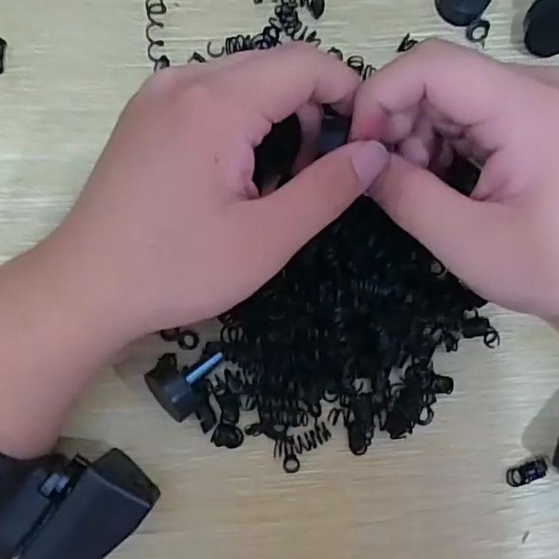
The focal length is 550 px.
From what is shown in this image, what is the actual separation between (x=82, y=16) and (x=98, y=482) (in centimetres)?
21.1

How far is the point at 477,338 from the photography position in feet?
0.829

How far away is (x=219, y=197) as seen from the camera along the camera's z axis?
0.183 m

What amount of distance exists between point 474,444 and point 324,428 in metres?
0.070

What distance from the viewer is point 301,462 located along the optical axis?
0.239 metres

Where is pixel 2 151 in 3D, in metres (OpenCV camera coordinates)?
(-0.126, -0.057, 0.258)

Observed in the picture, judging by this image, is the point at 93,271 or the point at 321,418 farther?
the point at 321,418

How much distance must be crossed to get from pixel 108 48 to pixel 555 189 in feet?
0.672

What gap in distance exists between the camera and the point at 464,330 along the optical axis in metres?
0.253

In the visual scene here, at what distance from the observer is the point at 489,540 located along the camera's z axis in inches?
9.41

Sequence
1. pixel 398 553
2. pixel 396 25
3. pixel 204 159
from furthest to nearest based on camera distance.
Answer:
pixel 396 25 → pixel 398 553 → pixel 204 159

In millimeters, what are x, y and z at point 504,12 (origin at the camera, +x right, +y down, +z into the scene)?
(111, -130, 280)

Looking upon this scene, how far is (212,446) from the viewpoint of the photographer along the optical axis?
0.238m

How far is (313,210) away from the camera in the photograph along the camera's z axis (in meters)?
0.195

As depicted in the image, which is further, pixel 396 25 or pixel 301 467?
pixel 396 25

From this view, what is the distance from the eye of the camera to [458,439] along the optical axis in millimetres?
244

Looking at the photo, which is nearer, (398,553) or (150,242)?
(150,242)

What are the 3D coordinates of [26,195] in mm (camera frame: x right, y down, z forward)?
(-115, -37, 256)

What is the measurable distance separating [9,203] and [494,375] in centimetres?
23.5

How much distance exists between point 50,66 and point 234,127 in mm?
136

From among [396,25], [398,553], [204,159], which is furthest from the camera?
[396,25]

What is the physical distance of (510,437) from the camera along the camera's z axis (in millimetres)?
246

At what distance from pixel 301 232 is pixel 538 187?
0.080 meters
